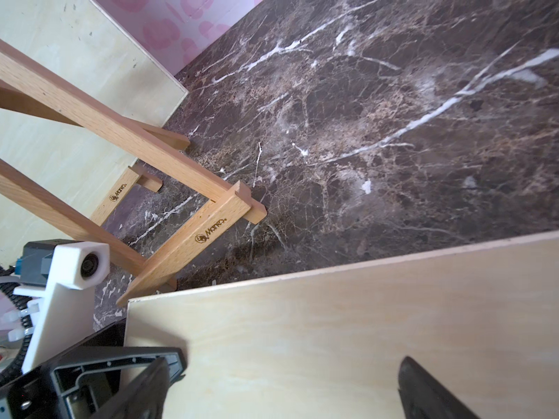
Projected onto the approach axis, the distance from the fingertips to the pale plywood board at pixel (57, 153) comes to 26.3 cm.
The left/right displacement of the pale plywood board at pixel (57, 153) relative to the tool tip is 31.9 cm left.
